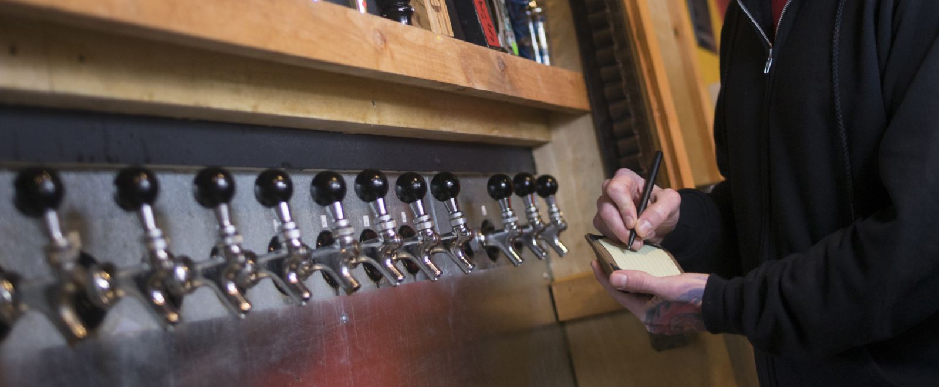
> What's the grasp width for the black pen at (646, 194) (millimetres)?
about 11 millimetres
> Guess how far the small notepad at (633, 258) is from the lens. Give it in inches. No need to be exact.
about 56 inches
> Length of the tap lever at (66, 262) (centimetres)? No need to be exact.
about 16 centimetres
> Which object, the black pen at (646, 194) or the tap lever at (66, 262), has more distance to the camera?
the black pen
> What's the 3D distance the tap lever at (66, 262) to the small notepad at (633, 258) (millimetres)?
about 683 millimetres
